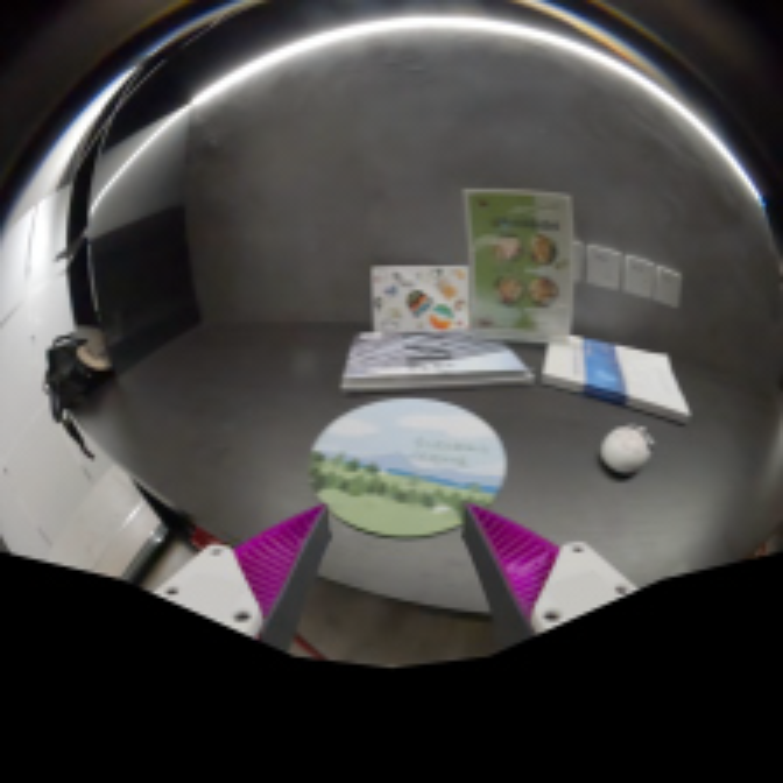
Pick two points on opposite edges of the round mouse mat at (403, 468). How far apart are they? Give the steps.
True size ≈ 21.0 cm
Edges: (312, 468), (505, 468)
Size in pixels = 505 - 312 = 193 px
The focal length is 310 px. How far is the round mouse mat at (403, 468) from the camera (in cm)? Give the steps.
Distance from the camera = focal length * true size / size in pixels = 310 * 21.0 / 193 = 33.7 cm
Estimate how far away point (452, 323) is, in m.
0.657
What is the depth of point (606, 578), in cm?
6.4
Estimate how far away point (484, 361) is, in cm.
51.1
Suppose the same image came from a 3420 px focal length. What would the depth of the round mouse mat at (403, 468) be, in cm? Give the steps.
Distance from the camera = focal length * true size / size in pixels = 3420 * 21.0 / 193 = 372.1 cm
